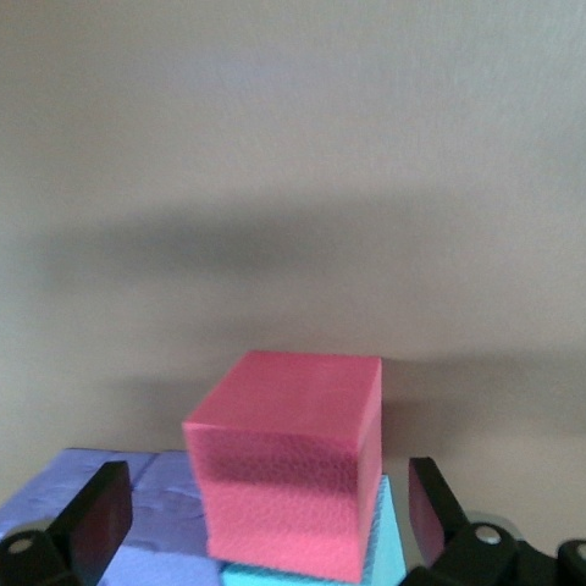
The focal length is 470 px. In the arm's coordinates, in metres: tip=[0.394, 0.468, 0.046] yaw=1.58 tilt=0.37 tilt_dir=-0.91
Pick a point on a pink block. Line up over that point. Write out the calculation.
Pink block: pixel (283, 438)
Going straight down, the gripper lands at: (270, 466)
Error right in the image ~ 0.008 m
Error up in the image ~ 0.019 m
Image right, in the arm's axes = (cos(yaw), sin(yaw)) = (cos(1.58), sin(1.58)) = (-0.009, 1.000)
Image up, in the arm's axes = (-sin(yaw), cos(yaw)) = (-1.000, -0.009)
Move = error right * image right + error up * image up = 0.008 * (-0.009, 1.000) + 0.019 * (-1.000, -0.009) = (-0.019, 0.008) m
Target = tip + move = (0.394, 0.468) + (-0.019, 0.008) = (0.375, 0.476) m
Distance to move = sqrt((-0.019)**2 + 0.008**2) = 0.021 m
Lined up to begin with (within 0.02 m)? 0.021 >= 0.02, so no
